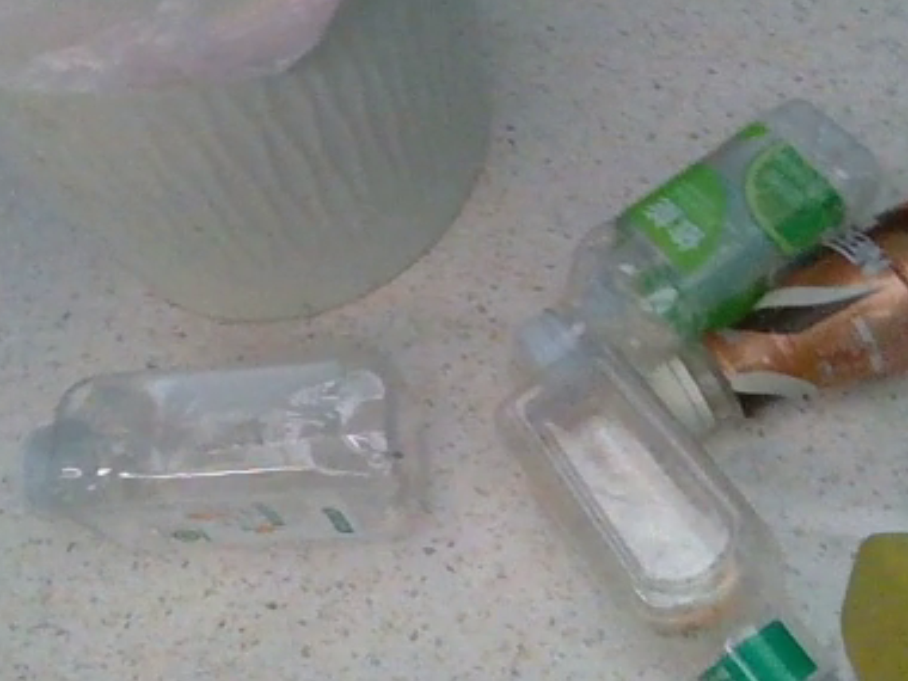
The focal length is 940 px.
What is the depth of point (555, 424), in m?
0.35
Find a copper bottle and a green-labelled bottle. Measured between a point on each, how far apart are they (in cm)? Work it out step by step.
Copper bottle: pixel (902, 275), depth: about 34.4 cm
Green-labelled bottle: pixel (722, 230), depth: about 37.3 cm
Offset in the image plane: about 5.9 cm
Depth offset = 37.3 - 34.4 = 2.9 cm
Total distance = sqrt(offset in the image plane^2 + depth offset^2) = sqrt(5.9^2 + 2.9^2) = 6.6 cm
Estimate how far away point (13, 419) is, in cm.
47.3
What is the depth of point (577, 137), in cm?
47.8
